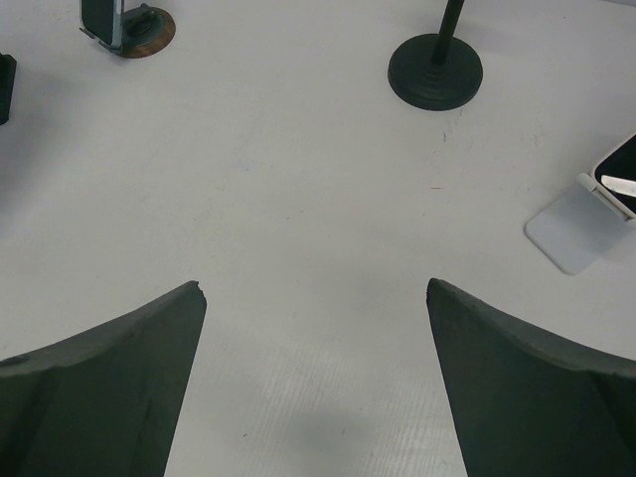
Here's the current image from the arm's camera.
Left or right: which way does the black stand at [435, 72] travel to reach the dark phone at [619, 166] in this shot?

Right

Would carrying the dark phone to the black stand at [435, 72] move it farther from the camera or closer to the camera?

Farther

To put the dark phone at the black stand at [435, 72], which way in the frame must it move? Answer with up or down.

Up

